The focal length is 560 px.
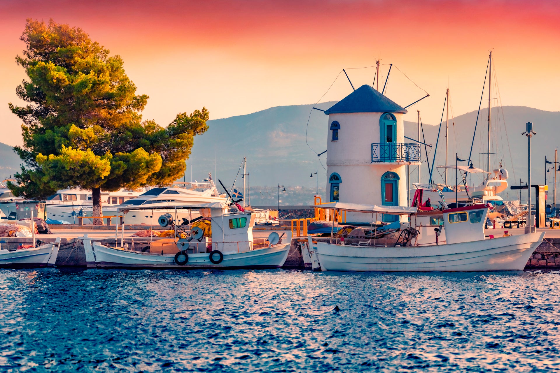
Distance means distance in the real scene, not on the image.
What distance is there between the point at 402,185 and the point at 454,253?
11610 millimetres

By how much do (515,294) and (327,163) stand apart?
18205 millimetres

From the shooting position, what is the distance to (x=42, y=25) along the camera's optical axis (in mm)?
43188

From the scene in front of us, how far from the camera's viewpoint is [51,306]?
69.5 ft

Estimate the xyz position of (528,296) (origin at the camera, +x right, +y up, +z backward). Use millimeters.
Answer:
(10006, -4419, -22641)

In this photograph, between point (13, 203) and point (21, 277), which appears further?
point (13, 203)

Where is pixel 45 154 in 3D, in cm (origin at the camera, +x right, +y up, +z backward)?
(-1738, 234, -4162)

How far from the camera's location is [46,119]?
4209cm

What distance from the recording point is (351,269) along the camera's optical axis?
28781 mm

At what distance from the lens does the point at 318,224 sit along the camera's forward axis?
33.2 m

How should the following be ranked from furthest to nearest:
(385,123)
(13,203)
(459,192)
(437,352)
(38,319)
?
(459,192) > (13,203) > (385,123) > (38,319) > (437,352)

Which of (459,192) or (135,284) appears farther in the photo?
(459,192)

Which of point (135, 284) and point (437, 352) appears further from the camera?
point (135, 284)

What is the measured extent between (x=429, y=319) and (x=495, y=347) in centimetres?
319

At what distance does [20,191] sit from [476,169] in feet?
116

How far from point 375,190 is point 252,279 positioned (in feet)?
47.4

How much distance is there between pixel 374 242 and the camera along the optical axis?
29828 millimetres

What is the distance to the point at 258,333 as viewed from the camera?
17859 millimetres

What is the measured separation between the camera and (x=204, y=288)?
24438 mm

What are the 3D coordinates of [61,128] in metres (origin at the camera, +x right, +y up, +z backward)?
(-16.01, 4.27, -41.25)

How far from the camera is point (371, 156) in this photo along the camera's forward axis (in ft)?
125

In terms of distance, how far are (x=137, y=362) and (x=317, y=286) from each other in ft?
37.6

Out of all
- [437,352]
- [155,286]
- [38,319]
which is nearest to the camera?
[437,352]
